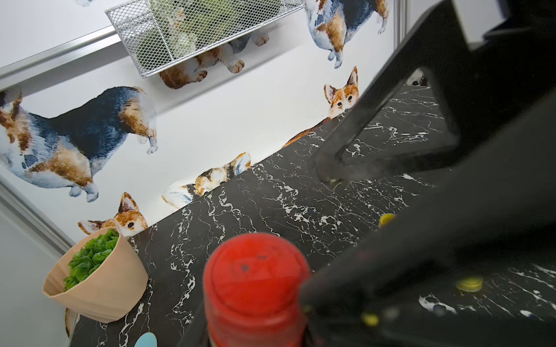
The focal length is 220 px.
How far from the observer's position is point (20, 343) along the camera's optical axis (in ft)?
1.133

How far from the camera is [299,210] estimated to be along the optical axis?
487mm

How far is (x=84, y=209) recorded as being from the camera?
21.02 inches

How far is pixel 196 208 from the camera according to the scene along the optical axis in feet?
1.964

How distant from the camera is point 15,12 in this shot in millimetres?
380

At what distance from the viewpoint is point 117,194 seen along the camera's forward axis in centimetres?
56.7

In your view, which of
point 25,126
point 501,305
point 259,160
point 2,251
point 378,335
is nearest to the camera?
point 378,335

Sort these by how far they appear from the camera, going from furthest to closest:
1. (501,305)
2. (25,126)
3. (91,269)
(25,126)
(91,269)
(501,305)

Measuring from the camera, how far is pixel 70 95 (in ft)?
1.488

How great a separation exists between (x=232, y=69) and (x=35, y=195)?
560 mm

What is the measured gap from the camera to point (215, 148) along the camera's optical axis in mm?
660

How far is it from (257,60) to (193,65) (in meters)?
0.182

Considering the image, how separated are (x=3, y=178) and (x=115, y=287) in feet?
1.179

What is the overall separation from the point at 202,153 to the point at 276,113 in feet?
0.855

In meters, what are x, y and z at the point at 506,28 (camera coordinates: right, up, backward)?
(0.079, 0.047, -0.086)

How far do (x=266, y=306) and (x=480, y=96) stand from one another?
105mm

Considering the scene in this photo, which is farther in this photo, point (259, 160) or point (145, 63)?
point (259, 160)

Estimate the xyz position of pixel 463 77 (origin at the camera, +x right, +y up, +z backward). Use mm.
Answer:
(68, 33, -89)

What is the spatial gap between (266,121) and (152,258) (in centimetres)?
47.8

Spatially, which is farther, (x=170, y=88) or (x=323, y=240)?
(x=170, y=88)

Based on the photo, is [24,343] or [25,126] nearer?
[24,343]

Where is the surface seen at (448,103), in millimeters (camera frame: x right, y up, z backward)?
(65, 25, -93)

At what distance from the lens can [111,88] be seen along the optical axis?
0.488 m
